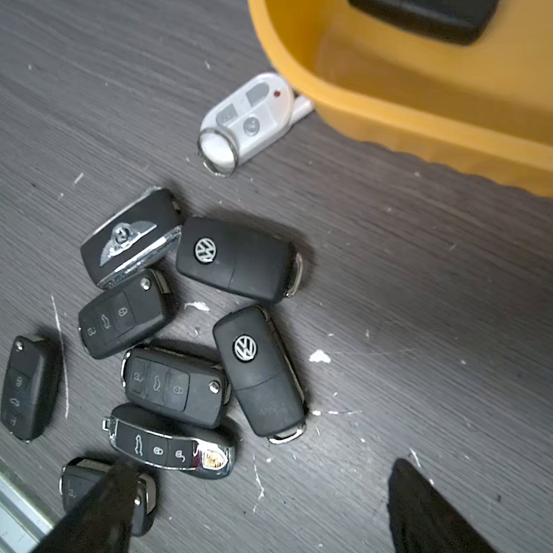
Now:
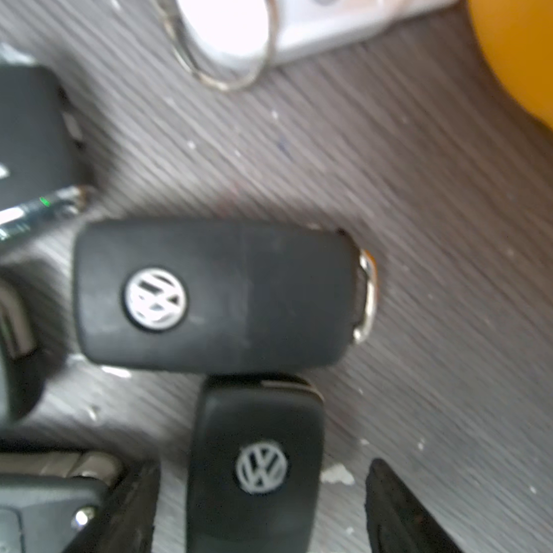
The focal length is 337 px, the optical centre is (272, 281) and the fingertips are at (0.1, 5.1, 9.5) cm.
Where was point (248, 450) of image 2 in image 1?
[238, 340]
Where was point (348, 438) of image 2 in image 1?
[321, 333]
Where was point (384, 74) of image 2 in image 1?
[295, 146]
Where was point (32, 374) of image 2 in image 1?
[169, 301]
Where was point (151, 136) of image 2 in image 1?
[204, 203]
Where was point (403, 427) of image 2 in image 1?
[353, 323]
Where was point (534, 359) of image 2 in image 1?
[428, 269]
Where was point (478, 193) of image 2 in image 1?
[359, 184]
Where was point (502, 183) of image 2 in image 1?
[371, 176]
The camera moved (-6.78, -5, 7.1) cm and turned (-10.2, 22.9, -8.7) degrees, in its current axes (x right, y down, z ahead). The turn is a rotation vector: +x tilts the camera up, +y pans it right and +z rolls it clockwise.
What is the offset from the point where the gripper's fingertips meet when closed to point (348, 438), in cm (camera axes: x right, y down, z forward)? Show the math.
Match in image 1: (321, 333)
Lens distortion: small
With the camera's turn undone = (321, 333) rotated by (10.2, -22.9, 8.7) degrees = (180, 269)
Shift in y = 269 − 438 = -169 px
Pixels from centre = 269 − 281 = -12 px
Depth = (focal length × move down − pixels from centre × move ahead) / shift = (337 × (-5) − (-12) × 7.1) / (-169) = (-1685 − (-85.2)) / (-169) = -1599.8 / (-169) = 9.5 cm
Right of the camera ≈ 2.1 cm
Down from the camera ≈ 4.1 cm
Offset = (right, down, depth) − fingertips = (2.1, 4.1, 9.5) − (0.1, 5.1, 9.5) = (2.0, -1.0, 0.0) cm
Would the fingertips close on that exact spot? maybe
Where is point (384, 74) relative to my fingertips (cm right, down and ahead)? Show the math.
Match in image 1: (295, 146)
Lens distortion: small
With the camera's turn undone = (295, 146) rotated by (10.2, -22.9, 8.7) degrees = (181, 57)
Shift in x = 181 − 384 = -203 px
Pixels from centre = 181 − 272 = -91 px
Depth = (focal length × move right − pixels from centre × move ahead) / shift = (337 × (-6.78) − (-91) × 7.1) / (-203) = (-2284.86 − (-646.1)) / (-203) = -1638.76 / (-203) = 8.1 cm
Right of the camera ≈ 2.7 cm
Down from the camera ≈ -4.6 cm
Offset = (right, down, depth) − fingertips = (2.7, -4.6, 8.1) − (0.1, 5.1, 9.5) = (2.6, -9.7, -1.4) cm
Would the fingertips close on that exact spot? no
